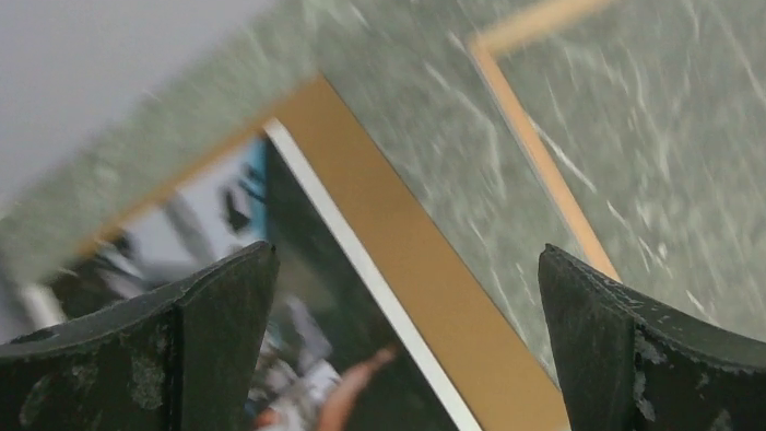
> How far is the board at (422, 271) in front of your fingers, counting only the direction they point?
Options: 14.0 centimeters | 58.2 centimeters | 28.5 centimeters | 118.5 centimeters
14.0 centimeters
